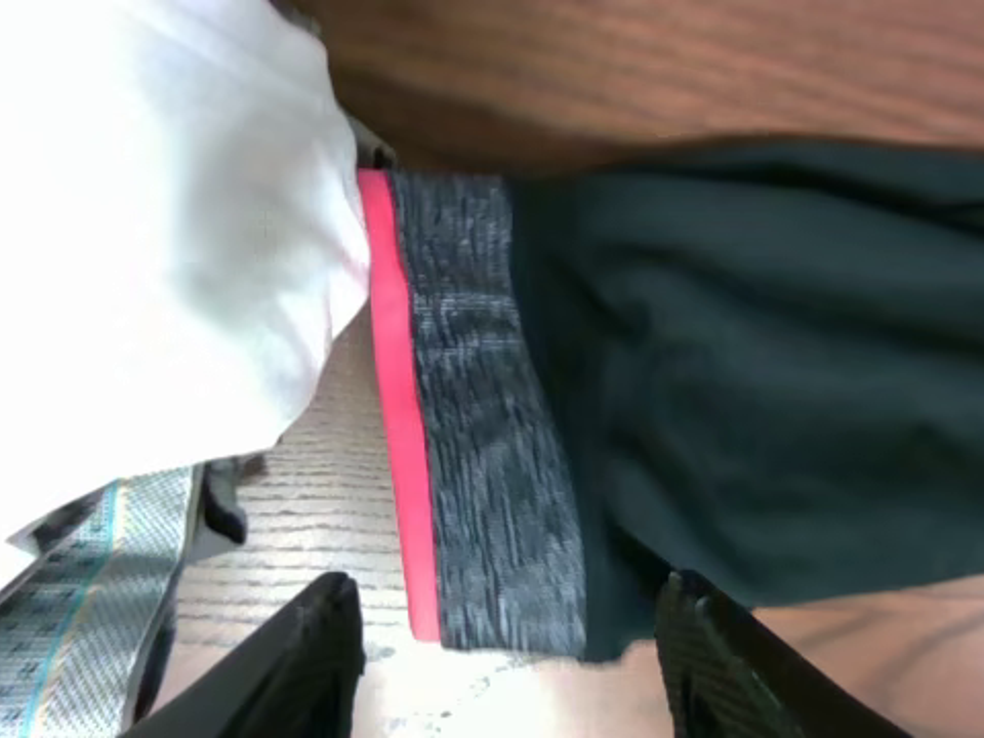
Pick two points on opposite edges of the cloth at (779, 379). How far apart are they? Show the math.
Physical span ≈ 19.6 cm
Edge pixels: (758, 141), (800, 600)
Span in pixels = √((800 − 758)² + (600 − 141)²) = 461 px
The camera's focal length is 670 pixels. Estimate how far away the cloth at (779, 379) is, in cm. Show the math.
Distance from the camera = focal length × physical span / span in pixels = 670 × 19.6 / 461 = 28.5 cm
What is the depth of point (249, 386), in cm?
14.5
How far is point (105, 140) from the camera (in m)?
0.122
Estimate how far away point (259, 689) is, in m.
0.061
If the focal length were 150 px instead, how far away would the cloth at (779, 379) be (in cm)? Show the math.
Distance from the camera = focal length × physical span / span in pixels = 150 × 19.6 / 461 = 6.4 cm
